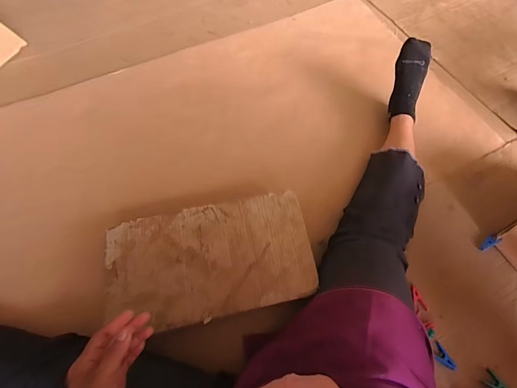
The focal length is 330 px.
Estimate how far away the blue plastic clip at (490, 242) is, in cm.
70.1
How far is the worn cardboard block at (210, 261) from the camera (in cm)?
61.3
